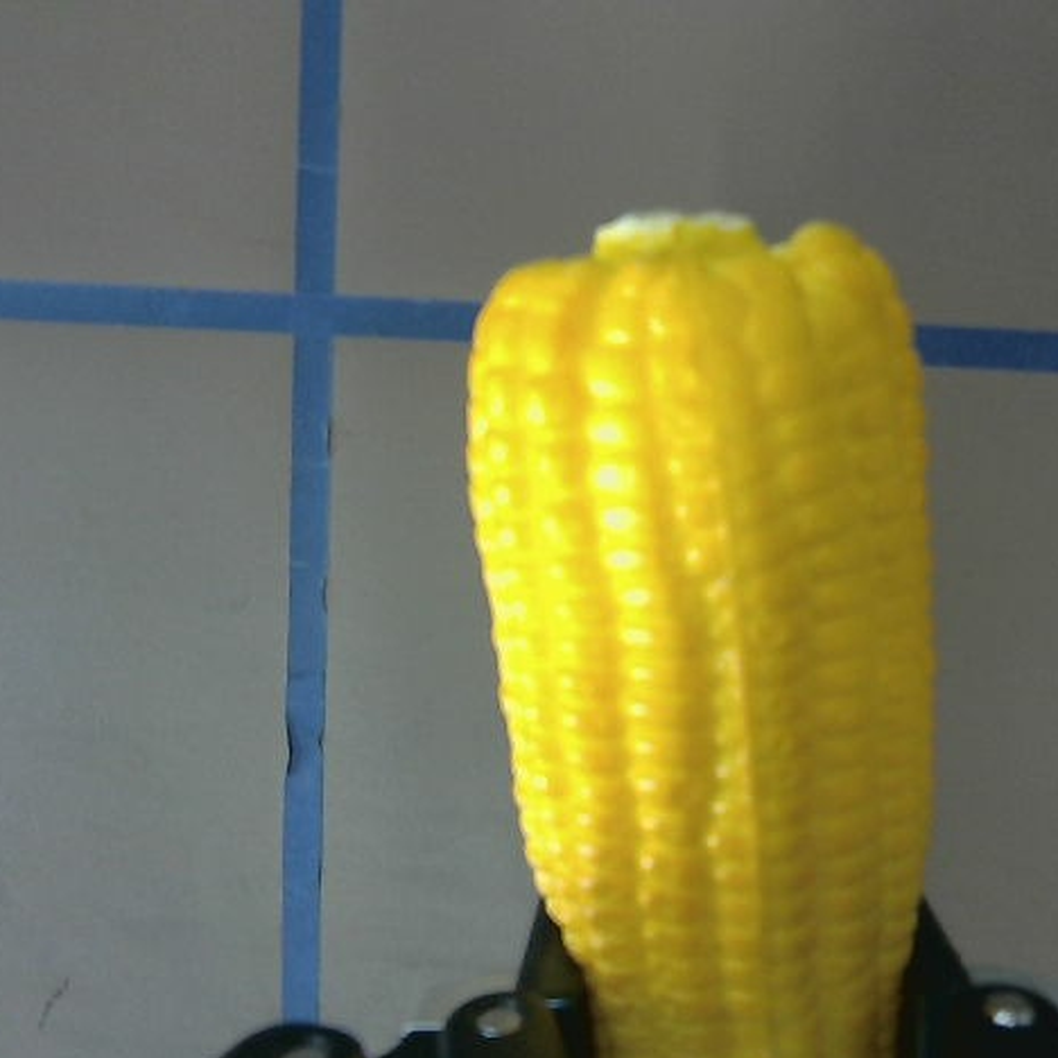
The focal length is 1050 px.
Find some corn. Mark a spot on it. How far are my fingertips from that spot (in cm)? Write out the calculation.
Where the fingertips would meet: pixel (722, 921), depth ≈ 16.0 cm
Corn: pixel (697, 451), depth ≈ 10.6 cm
Ahead = object depth - fingertip depth = 10.6 - 16.0 = -5.4 cm
Right of the fingertips ≈ -0.7 cm
Down from the fingertips ≈ -6.8 cm
Distance = √(ahead² + right² + down²) = √((-5.4)² + (-0.7)² + (-6.8)²) = 8.7 cm
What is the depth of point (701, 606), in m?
0.110
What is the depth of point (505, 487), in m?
0.115
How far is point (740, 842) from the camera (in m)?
0.117
